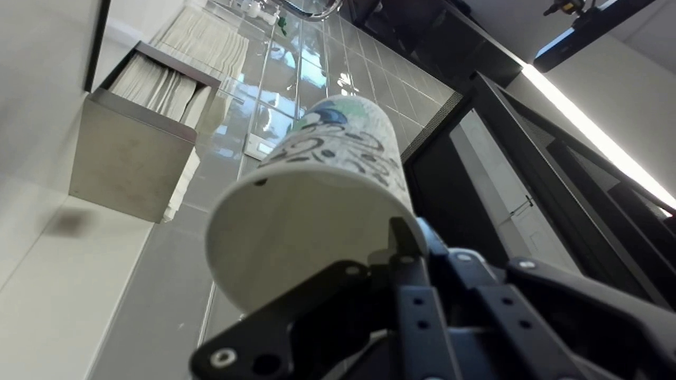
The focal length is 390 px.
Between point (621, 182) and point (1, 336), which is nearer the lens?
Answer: Point (1, 336).
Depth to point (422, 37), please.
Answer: 183.7 cm.
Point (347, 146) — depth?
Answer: 14.7 cm.
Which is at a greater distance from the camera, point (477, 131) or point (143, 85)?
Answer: Point (477, 131).
